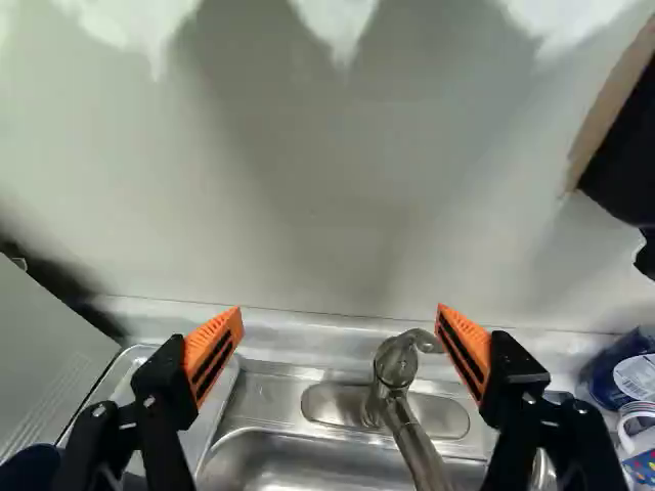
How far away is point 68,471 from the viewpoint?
0.254 feet

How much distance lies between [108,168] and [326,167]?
0.240 metres

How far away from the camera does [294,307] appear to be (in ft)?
1.351

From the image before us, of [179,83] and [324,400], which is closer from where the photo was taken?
[179,83]

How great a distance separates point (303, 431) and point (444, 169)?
0.410 metres

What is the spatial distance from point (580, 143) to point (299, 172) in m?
0.239

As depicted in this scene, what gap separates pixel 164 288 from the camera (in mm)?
418

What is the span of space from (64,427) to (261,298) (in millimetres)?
353

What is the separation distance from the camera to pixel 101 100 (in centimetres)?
21.2

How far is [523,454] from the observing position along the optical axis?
84 millimetres

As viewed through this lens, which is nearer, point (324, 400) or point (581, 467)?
point (581, 467)

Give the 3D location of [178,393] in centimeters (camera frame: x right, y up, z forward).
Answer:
(-7.3, -6.3, 11.2)

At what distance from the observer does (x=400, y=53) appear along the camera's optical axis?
0.552ft

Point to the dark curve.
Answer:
(29, 466)

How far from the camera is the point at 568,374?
15.65 inches

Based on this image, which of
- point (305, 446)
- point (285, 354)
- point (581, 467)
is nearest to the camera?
point (581, 467)

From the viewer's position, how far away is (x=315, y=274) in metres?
0.347

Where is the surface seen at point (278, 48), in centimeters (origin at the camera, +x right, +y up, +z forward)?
(-4.1, 14.9, 17.4)
